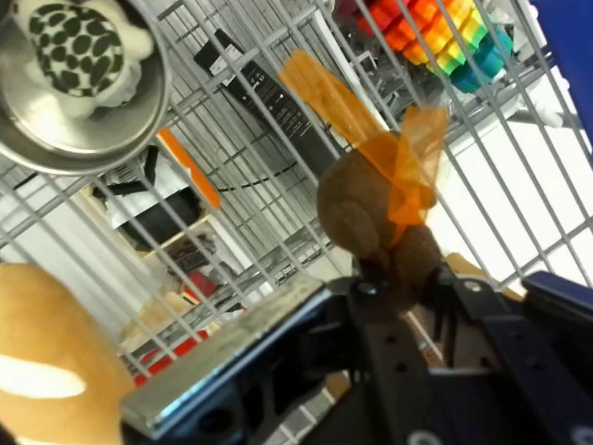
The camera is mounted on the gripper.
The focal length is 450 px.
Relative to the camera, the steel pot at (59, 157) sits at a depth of 0.252 m.
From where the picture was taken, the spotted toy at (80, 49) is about 0.228 m away.
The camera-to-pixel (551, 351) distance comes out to 0.091 m.
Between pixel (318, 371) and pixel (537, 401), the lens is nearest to pixel (537, 401).
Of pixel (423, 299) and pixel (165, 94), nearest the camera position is pixel (423, 299).
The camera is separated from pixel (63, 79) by 0.231 m.
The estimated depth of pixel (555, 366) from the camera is 0.087 m.
